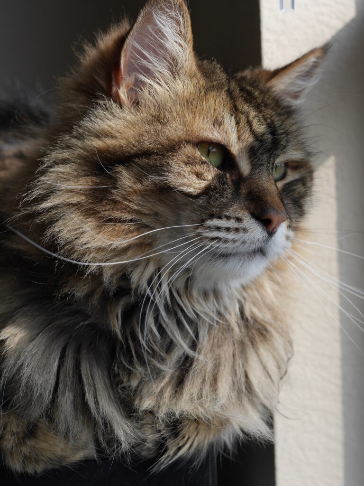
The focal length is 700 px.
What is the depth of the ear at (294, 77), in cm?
43.7
